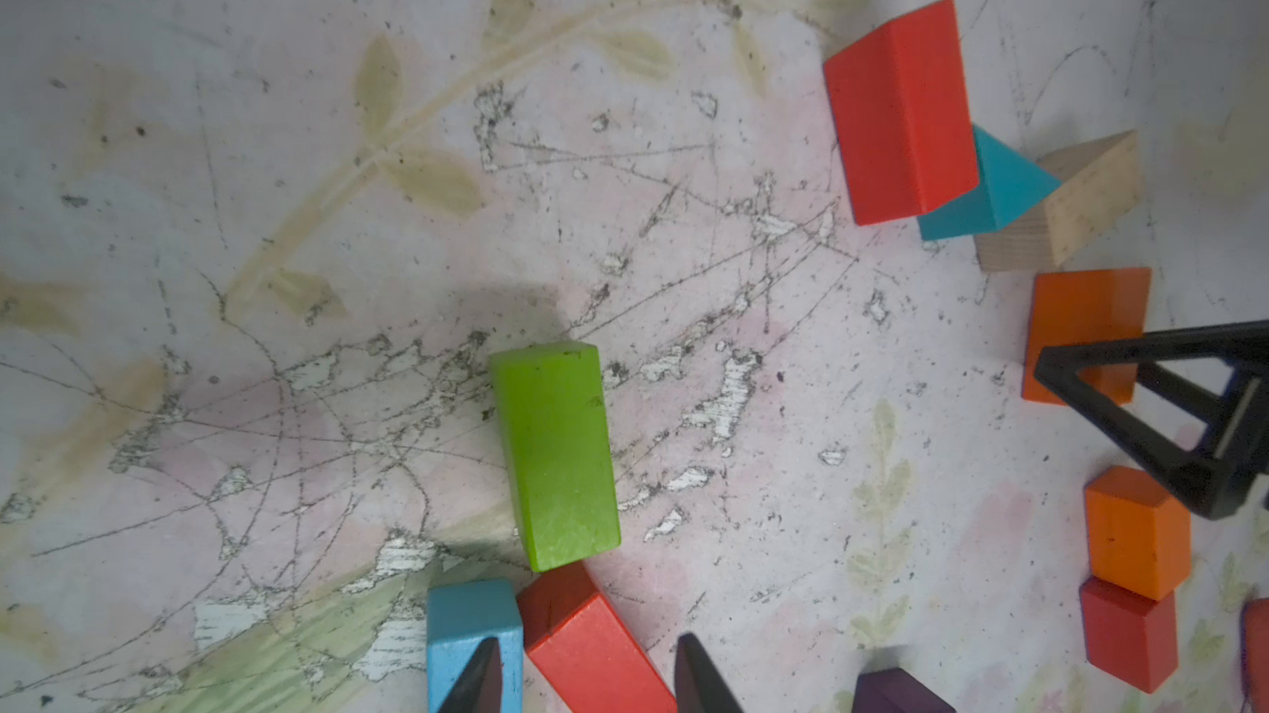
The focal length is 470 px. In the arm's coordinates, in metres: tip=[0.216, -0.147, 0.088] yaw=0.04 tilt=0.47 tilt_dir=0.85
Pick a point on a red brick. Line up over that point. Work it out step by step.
Red brick: at (604, 679)
Going straight down, the gripper lands at: (537, 557)
Gap right in the image ≈ 0.021 m
Gap up in the image ≈ -0.043 m
Image right, in the arm's axes = (cos(yaw), sin(yaw)) = (cos(0.04), sin(0.04)) = (0.999, 0.040)
Image up, in the arm's axes = (-sin(yaw), cos(yaw)) = (-0.040, 0.999)
Move = gap right * image right + gap up * image up = 0.021 * (0.999, 0.040) + (-0.043) * (-0.040, 0.999) = (0.023, -0.042) m
Goal = tip + move = (0.216, -0.147) + (0.023, -0.042) = (0.239, -0.189) m
Length of the move = sqrt(0.023^2 + (-0.042)^2) = 0.048 m
Lined up already (within 0.02 m)? 0.048 >= 0.02, so no
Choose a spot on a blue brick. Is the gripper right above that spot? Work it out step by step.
Blue brick: at (468, 619)
Going straight down, the gripper lands at: (537, 557)
Gap right in the image ≈ -0.020 m
Gap up in the image ≈ -0.020 m
Image right, in the arm's axes = (cos(yaw), sin(yaw)) = (cos(0.04), sin(0.04)) = (0.999, 0.040)
Image up, in the arm's axes = (-sin(yaw), cos(yaw)) = (-0.040, 0.999)
Move = gap right * image right + gap up * image up = -0.020 * (0.999, 0.040) + (-0.020) * (-0.040, 0.999) = (-0.019, -0.021) m
Goal = tip + move = (0.216, -0.147) + (-0.019, -0.021) = (0.197, -0.168) m
Length of the move = sqrt((-0.019)^2 + (-0.021)^2) = 0.028 m
Lined up (within 0.02 m)? 0.028 >= 0.02, so no
